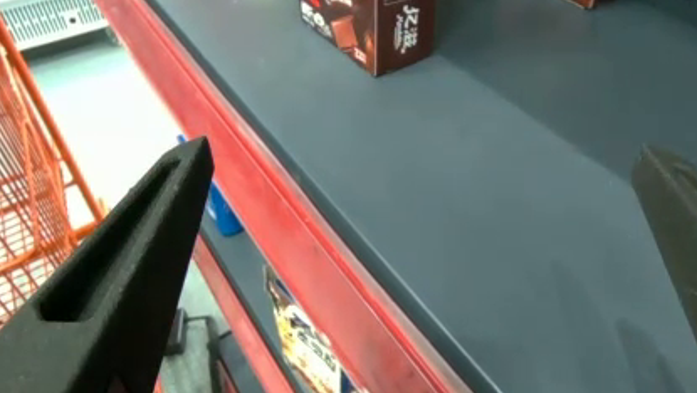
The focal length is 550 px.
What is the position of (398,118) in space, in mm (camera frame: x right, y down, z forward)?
(28, -42, 295)

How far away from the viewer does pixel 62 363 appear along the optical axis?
0.243 feet

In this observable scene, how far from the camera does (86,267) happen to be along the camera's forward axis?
9.0 cm

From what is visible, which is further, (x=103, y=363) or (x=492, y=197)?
(x=492, y=197)

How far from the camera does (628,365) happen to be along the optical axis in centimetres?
19.2

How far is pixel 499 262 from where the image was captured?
0.742 feet

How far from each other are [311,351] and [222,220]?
0.920 ft

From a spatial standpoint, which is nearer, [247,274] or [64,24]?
[247,274]

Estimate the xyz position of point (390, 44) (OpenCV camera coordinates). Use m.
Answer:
(0.025, -0.088, 0.315)

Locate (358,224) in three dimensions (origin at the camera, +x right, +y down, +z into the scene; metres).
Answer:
(0.005, 0.012, 0.246)

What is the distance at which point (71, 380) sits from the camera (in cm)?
7.2

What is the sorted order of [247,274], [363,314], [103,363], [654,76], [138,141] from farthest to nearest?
[138,141], [247,274], [654,76], [363,314], [103,363]

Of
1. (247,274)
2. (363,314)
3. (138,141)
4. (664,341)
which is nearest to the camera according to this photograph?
(664,341)

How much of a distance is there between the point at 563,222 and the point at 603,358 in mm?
64

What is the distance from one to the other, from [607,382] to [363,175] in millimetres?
137

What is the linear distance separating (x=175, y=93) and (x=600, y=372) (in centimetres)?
31.0

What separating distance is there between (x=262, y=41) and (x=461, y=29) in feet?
0.430

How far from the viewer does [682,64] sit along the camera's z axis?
0.323m

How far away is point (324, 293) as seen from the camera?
0.261 m

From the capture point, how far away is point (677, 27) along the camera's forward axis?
0.352m

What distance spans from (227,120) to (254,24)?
96 mm

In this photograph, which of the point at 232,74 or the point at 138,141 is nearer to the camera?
the point at 232,74

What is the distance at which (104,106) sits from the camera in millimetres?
1322
